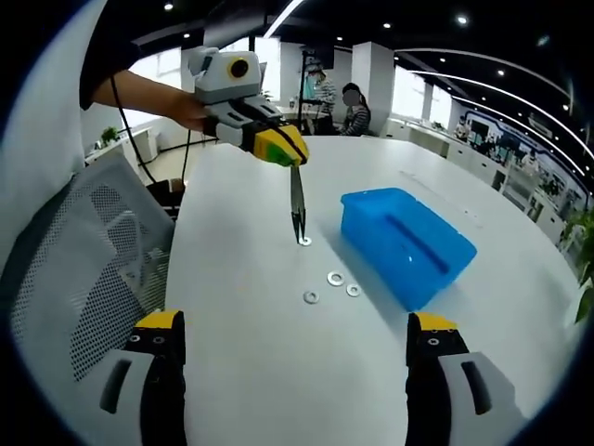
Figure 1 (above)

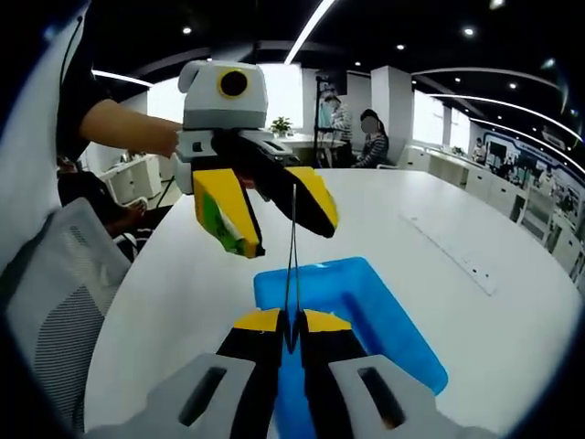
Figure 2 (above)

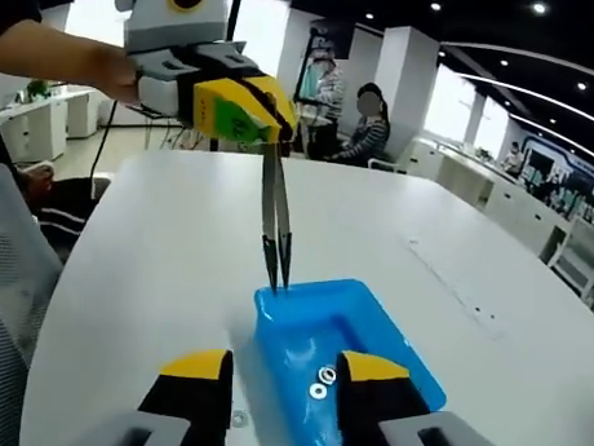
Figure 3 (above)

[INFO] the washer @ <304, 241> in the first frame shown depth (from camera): 10 inches
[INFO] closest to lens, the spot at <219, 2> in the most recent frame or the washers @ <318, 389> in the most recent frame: The spot at <219, 2> in the most recent frame
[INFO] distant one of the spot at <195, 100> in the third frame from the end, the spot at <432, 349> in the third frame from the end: The spot at <195, 100> in the third frame from the end
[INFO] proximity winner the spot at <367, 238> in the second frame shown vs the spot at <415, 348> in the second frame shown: The spot at <415, 348> in the second frame shown
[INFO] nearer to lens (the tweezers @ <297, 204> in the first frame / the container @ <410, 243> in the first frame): The tweezers
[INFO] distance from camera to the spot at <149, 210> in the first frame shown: 9 inches
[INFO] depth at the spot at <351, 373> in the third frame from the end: 5 inches
